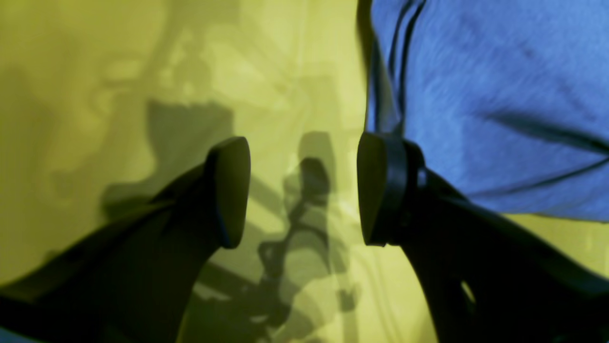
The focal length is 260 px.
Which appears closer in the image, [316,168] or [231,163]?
[231,163]

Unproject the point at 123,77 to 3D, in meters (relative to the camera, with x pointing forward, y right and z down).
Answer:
(0.136, -0.098, -0.051)

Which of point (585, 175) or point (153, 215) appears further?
point (585, 175)

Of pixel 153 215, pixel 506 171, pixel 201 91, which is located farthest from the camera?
pixel 506 171

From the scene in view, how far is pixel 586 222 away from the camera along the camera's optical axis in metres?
0.23

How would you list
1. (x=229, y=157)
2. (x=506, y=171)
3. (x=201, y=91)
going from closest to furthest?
(x=229, y=157), (x=201, y=91), (x=506, y=171)

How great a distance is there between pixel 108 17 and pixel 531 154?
303 mm

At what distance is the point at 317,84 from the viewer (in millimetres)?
162

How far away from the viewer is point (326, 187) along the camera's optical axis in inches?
6.40

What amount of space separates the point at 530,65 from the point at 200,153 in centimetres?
26.1

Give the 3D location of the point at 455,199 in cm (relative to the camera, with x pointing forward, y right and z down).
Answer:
(7.1, 4.0, 0.7)

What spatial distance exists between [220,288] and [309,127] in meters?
0.11

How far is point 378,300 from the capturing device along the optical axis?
17.2cm

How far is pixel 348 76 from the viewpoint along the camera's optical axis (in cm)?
16.8

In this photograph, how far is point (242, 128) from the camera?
0.15 metres

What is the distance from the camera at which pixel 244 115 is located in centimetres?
14.9

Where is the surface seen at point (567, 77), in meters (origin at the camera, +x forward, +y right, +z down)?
(0.218, 0.221, -0.083)

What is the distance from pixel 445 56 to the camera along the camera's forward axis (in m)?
0.18

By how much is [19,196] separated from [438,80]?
0.25 metres

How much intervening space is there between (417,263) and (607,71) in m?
0.31

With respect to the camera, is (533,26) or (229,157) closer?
(229,157)

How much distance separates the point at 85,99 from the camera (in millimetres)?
132

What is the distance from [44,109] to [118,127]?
35 millimetres
